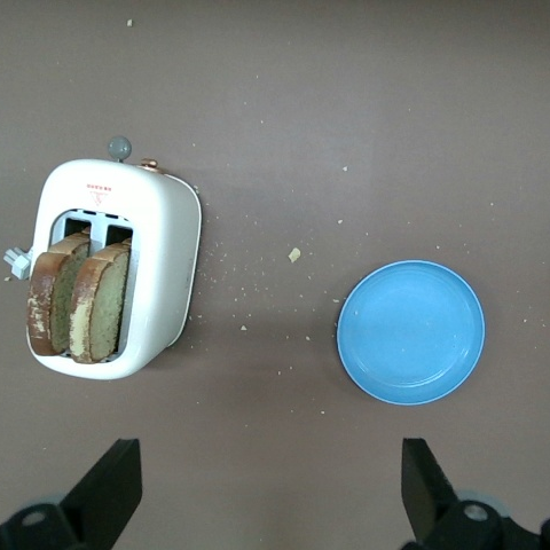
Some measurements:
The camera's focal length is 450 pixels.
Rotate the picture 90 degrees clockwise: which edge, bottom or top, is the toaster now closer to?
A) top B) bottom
A)
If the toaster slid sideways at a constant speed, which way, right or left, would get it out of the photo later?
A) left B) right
B)
